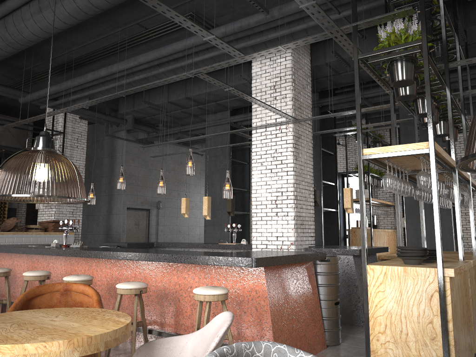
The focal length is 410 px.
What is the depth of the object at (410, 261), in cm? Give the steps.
Edge pixels: (397, 257), (427, 257)
True size: about 25.6 cm
Size in the image = 427 - 397 = 30 px
Depth = focal length * true size / size in the image = 410 * 25.6 / 30 = 349.9 cm
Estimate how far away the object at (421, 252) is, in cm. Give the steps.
Edge pixels: (397, 252), (428, 252)
True size: about 26.6 cm
Size in the image = 428 - 397 = 31 px
Depth = focal length * true size / size in the image = 410 * 26.6 / 31 = 351.8 cm
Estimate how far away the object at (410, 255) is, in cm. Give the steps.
Edge pixels: (396, 255), (427, 256)
True size: about 26.7 cm
Size in the image = sqrt((427 - 396)^2 + (256 - 255)^2) = 31 px
Depth = focal length * true size / size in the image = 410 * 26.7 / 31 = 353.1 cm
